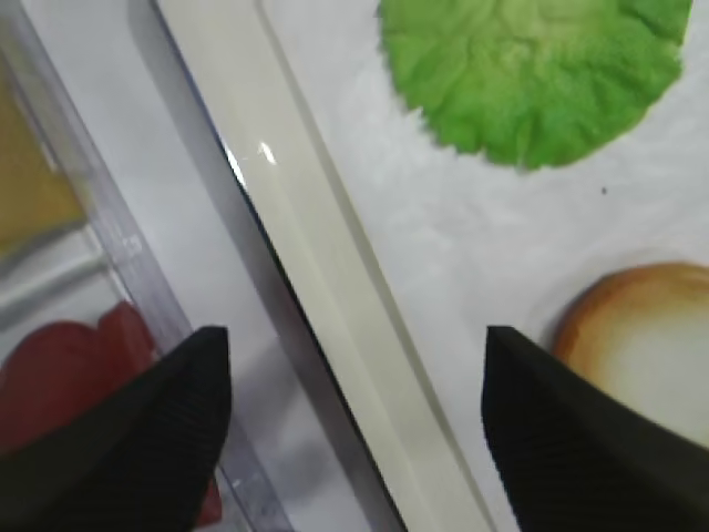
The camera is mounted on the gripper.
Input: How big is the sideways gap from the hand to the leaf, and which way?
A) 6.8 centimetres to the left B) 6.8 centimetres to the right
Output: B
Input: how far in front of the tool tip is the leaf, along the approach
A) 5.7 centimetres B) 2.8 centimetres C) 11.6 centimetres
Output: C
